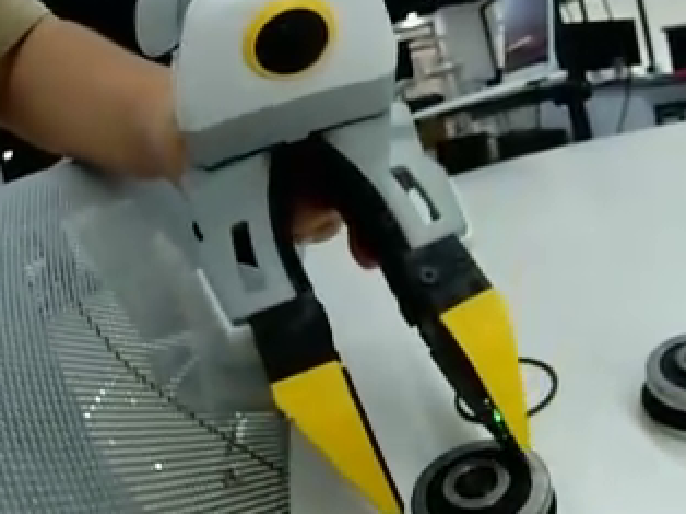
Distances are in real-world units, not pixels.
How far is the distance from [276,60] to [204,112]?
27 millimetres

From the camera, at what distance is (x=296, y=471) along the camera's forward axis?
180 mm

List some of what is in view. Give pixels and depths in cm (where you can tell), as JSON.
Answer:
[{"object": "wheel", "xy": [486, 504], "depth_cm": 10.6}, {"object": "loose thin rubber ring", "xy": [540, 388]}]

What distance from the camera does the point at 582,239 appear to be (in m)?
0.30

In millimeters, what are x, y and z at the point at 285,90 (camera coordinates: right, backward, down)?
(-21, -142, -53)

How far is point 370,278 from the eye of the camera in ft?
1.18

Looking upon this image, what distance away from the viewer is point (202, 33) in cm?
12.4

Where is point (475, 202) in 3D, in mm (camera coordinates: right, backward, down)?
(140, -479, -60)

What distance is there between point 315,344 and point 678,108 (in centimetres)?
221.8

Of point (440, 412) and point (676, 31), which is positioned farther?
point (676, 31)

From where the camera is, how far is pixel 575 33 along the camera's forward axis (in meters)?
2.10

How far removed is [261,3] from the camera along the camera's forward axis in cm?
12.4

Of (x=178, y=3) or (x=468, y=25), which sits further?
(x=468, y=25)

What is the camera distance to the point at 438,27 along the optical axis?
182.20 inches

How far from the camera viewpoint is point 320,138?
0.17 meters

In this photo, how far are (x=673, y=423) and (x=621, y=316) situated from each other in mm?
87

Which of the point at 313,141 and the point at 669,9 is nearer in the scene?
the point at 313,141

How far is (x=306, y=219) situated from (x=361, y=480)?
11.7 cm
